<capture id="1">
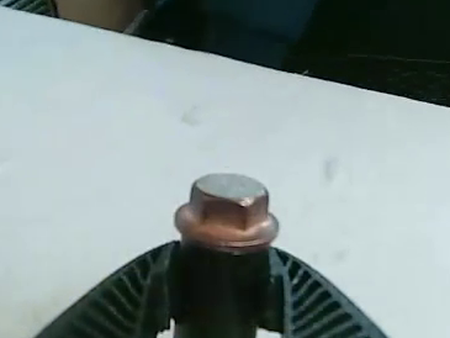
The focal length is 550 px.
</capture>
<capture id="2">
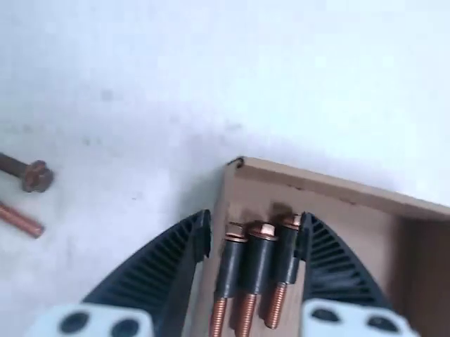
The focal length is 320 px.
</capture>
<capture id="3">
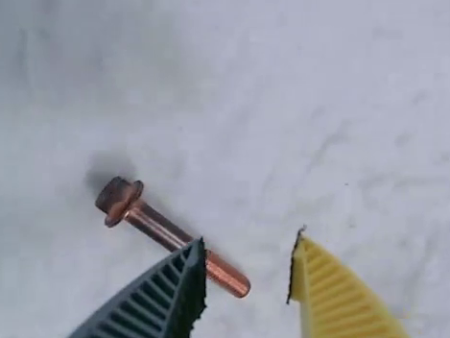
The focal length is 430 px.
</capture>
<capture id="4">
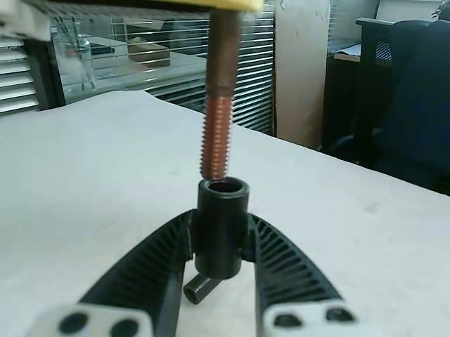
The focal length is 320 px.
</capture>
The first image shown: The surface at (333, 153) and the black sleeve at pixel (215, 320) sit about 0.30 meters from each other.
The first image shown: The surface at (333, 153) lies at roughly 0.41 meters from the camera.
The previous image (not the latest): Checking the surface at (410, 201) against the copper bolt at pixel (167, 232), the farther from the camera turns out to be the surface at (410, 201).
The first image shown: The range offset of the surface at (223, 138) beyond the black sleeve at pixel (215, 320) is 0.28 meters.
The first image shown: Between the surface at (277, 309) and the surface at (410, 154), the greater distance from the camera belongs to the surface at (410, 154).
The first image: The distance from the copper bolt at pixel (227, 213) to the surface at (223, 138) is 0.29 meters.
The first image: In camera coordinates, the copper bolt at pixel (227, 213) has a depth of 0.12 meters.
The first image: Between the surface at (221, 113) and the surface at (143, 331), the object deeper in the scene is the surface at (221, 113).
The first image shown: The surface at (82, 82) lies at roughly 0.45 meters from the camera.
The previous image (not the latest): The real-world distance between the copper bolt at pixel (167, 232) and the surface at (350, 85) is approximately 0.10 meters.
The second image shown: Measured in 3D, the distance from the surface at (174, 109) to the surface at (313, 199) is 0.11 meters.
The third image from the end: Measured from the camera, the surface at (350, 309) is 0.08 meters away.
